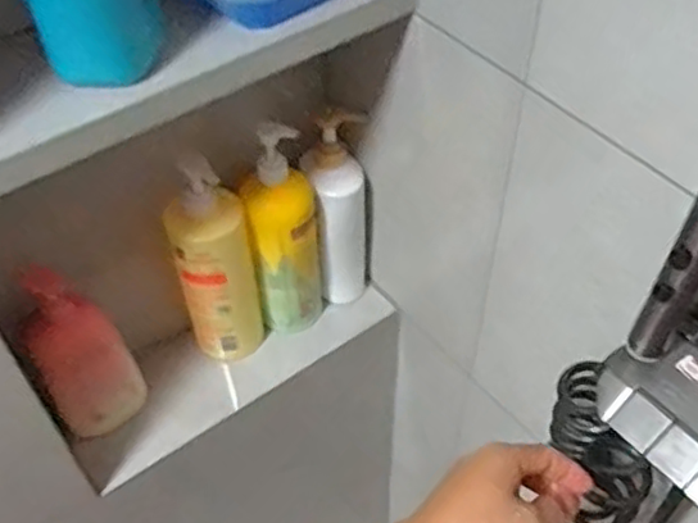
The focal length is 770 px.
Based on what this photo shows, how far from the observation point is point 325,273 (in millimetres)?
974

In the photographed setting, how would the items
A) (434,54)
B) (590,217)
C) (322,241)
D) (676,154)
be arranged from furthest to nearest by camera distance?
(322,241), (590,217), (434,54), (676,154)

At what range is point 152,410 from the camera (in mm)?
871

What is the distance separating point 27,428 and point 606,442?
0.526 metres

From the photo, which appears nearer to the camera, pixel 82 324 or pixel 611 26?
pixel 611 26

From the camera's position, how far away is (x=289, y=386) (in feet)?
3.034

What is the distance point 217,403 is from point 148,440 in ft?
0.300

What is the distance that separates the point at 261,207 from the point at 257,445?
30.6 cm

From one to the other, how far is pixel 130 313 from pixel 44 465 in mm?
186

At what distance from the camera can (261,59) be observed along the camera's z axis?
2.049 feet

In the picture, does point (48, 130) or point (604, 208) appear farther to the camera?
point (604, 208)

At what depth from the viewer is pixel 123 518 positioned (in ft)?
2.778

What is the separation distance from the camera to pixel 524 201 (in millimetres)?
815

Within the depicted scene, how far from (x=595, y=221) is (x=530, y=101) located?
0.502ft

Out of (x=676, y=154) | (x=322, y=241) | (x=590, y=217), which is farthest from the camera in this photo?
(x=322, y=241)

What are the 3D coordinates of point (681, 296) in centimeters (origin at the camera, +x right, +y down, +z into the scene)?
(20.8, 2.3, 47.7)

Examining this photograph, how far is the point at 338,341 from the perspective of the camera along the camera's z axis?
37.62 inches

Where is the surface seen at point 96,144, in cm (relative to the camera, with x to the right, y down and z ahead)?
(-17.7, -8.0, 56.1)

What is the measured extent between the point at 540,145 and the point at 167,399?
0.495 m

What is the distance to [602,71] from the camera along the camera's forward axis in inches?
20.87

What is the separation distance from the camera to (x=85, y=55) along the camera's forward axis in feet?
1.907

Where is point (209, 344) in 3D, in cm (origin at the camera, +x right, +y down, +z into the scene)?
(-16.1, 9.9, 90.0)
